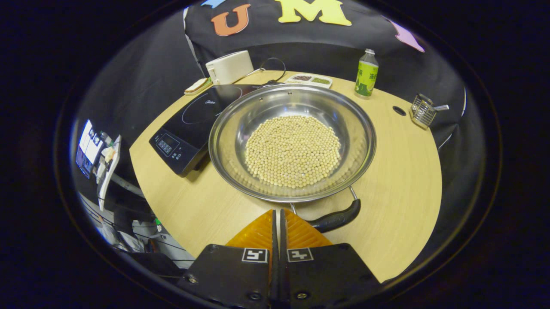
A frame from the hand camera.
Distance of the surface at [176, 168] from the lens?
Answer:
22.8 centimeters or so.
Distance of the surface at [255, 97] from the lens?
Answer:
27.1 centimeters or so.
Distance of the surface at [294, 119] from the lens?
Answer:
28.9 centimeters or so.
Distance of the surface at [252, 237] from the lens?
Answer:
8.9 centimeters or so.
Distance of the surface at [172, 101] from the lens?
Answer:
67.5 centimeters or so.
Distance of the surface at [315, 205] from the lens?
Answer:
20.6 centimeters or so.
